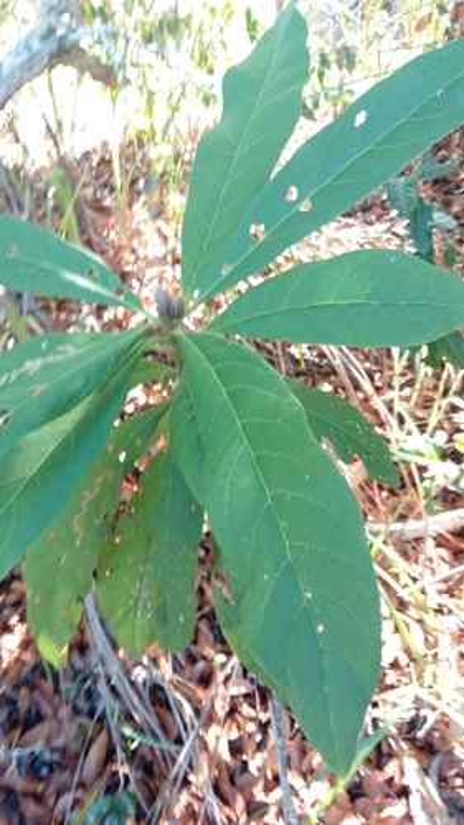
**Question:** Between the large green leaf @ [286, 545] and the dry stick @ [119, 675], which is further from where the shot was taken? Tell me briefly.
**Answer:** The dry stick is further away.

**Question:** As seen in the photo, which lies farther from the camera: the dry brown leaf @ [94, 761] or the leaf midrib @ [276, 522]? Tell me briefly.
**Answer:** Looks like the dry brown leaf.

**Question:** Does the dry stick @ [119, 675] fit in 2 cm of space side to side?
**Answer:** yes

